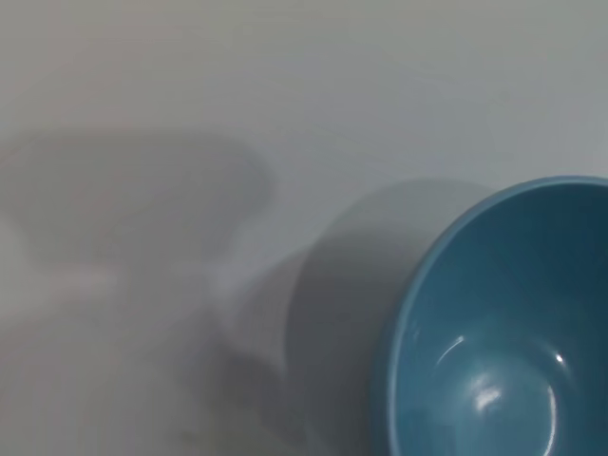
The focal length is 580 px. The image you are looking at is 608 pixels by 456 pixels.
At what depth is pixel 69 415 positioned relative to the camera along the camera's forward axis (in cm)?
18.7

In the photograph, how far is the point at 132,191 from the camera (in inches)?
8.39

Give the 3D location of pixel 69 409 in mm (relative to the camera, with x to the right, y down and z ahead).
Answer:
(-73, 58, 187)

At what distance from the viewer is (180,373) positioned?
0.198 metres

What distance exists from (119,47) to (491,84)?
0.532 ft

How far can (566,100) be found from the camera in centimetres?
27.2

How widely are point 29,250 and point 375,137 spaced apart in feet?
0.458

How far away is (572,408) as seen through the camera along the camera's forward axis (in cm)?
21.5

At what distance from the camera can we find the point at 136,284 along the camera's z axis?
0.203 m

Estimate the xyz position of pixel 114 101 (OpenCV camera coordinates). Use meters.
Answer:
(-0.070, -0.049, 0.222)

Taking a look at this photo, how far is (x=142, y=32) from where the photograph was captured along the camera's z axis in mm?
234

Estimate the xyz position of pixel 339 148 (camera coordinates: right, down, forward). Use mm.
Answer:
(17, -34, 238)

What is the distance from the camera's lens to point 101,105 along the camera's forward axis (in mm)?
220

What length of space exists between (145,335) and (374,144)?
0.390 ft

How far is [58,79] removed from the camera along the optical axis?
0.720 feet

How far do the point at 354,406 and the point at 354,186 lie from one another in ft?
0.279

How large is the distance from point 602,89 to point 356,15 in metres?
0.124

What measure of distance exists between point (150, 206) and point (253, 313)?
0.054 metres
